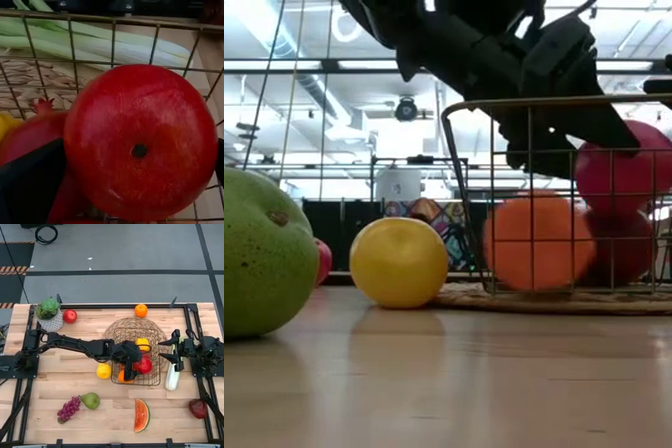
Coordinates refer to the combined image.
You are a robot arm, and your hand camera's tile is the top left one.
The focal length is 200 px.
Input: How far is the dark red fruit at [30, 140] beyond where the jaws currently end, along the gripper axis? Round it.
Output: 2 centimetres
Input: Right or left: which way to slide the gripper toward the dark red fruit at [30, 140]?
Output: Left
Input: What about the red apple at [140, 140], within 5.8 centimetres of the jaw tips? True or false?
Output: True
